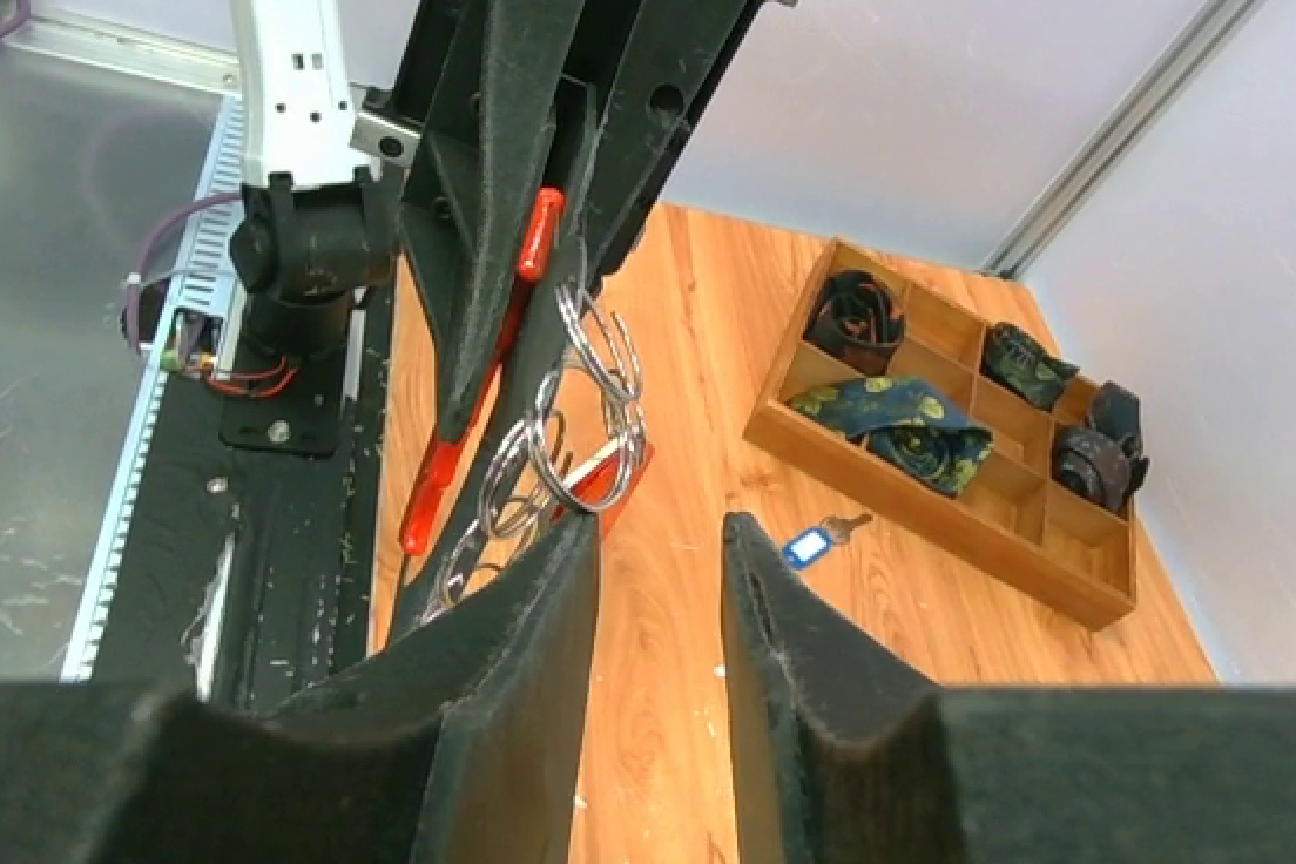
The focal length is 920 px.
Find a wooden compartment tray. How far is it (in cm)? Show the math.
Location: (1020, 527)
Opposite edges: (785, 336), (1134, 529)
Apparent size = sqrt((1134 - 785)^2 + (529 - 336)^2) = 399 px
Actual size ≈ 35.4 cm
Depth = focal length * actual size / apparent size = 920 * 35.4 / 399 = 81.6 cm
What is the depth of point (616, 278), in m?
0.809
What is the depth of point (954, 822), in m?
0.033
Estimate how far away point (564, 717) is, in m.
0.111
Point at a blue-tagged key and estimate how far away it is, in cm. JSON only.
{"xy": [832, 531], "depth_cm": 72.5}
